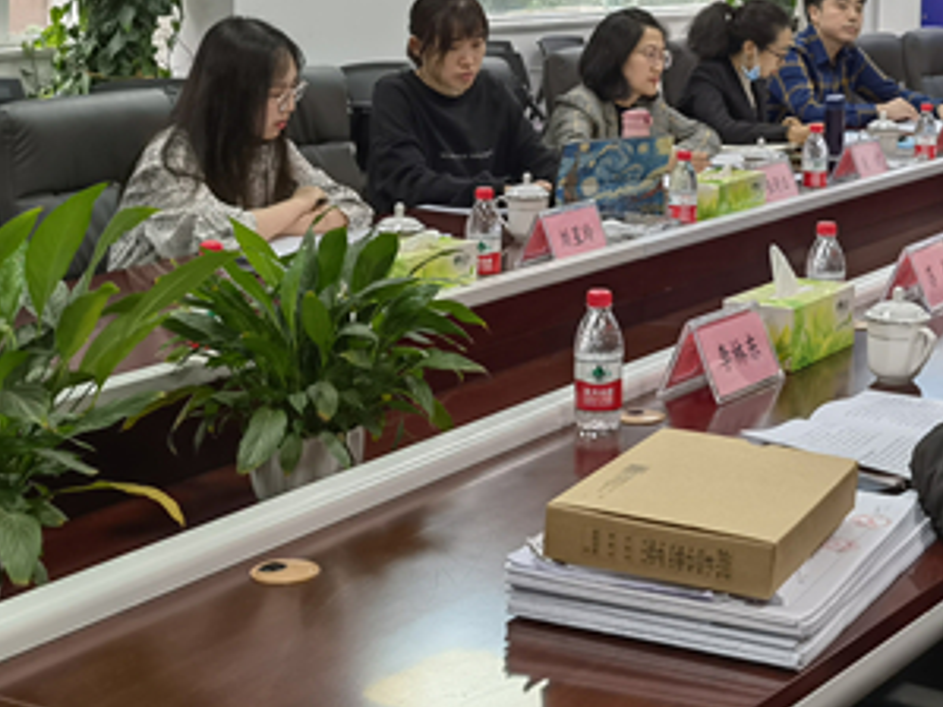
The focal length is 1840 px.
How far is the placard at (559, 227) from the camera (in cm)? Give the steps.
Edges: (521, 261), (608, 240)
Physical size ≈ 17.5 cm
Size in the image = √((608 − 521)² + (261 − 240)²) = 89 px
Depth = focal length × physical size ÷ size in the image = 1840 × 17.5 ÷ 89 = 361.8 cm
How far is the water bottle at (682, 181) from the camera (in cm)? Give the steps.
Edges: (682, 147), (681, 224)
Physical size ≈ 16.4 cm
Size in the image = √((682 − 681)² + (224 − 147)²) = 77 px
Depth = focal length × physical size ÷ size in the image = 1840 × 16.4 ÷ 77 = 391.9 cm
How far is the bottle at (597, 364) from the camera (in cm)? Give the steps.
Edges: (597, 288), (597, 439)
Physical size ≈ 19.5 cm
Size in the image = 439 − 288 = 151 px
Depth = focal length × physical size ÷ size in the image = 1840 × 19.5 ÷ 151 = 237.6 cm
